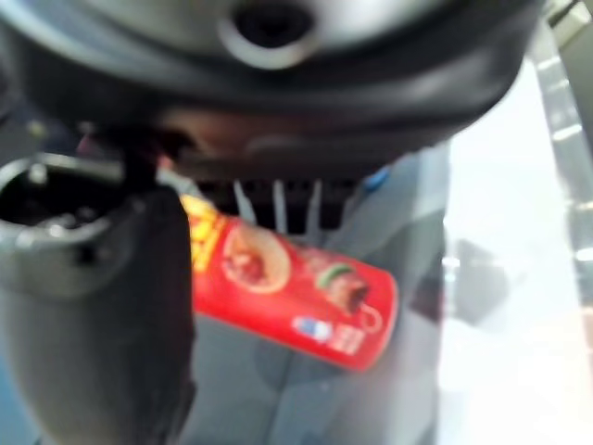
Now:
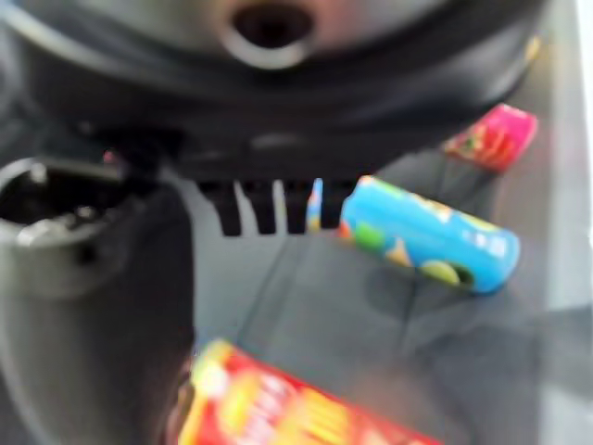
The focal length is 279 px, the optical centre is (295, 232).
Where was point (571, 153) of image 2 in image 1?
hidden
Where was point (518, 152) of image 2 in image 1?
hidden
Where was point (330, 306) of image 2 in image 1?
hidden
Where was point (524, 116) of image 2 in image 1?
hidden
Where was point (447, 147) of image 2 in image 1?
hidden
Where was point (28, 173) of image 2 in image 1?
on the gripper
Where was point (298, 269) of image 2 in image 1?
hidden
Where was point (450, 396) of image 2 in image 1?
hidden
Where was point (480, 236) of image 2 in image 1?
hidden
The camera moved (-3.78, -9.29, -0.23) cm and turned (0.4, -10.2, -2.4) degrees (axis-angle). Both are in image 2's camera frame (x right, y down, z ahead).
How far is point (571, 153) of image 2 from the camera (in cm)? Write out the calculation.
In image 1: hidden, so can't triangulate
Depth ≈ 22.5 cm
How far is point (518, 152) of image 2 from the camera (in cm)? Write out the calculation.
In image 1: hidden, so can't triangulate
Depth ≈ 29.8 cm
